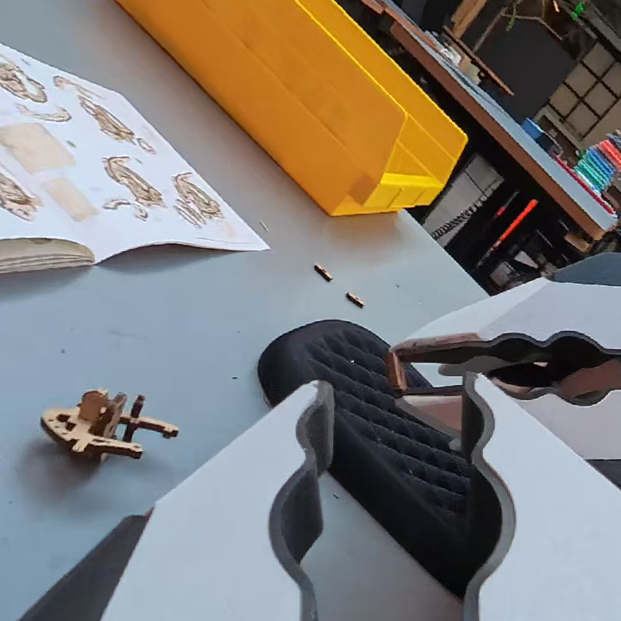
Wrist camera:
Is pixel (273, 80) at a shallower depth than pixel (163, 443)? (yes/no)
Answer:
No.
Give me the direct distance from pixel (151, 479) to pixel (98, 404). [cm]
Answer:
3.3 cm.
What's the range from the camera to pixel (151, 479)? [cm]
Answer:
22.7 cm.
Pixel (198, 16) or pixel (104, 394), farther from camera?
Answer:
Pixel (198, 16).
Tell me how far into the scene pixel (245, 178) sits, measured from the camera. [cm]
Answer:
50.9 cm.
